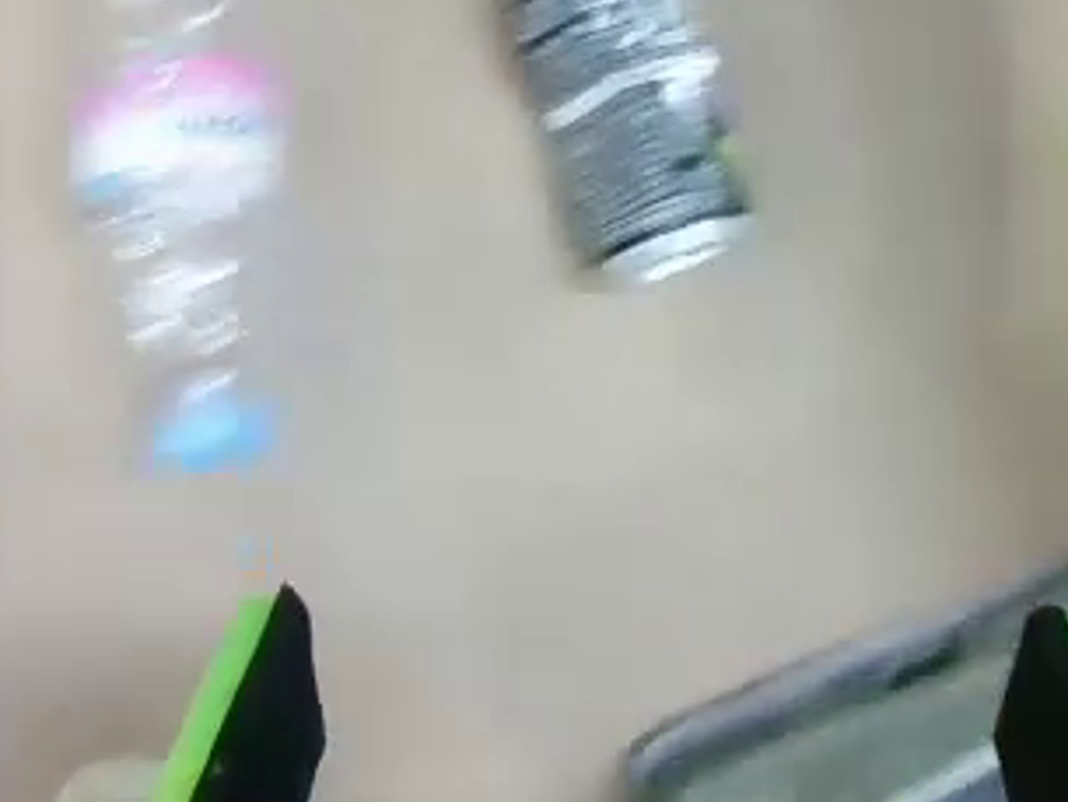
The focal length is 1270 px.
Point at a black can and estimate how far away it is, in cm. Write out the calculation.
Location: (628, 99)
Opposite edges: (536, 128), (719, 70)
Size in pixels = sqrt((719 - 536)^2 + (128 - 70)^2) = 192 px
Actual size: about 6.4 cm
Depth = focal length * actual size / size in pixels = 1270 * 6.4 / 192 = 42.3 cm
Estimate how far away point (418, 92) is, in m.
0.42
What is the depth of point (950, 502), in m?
0.46
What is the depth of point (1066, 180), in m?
0.50
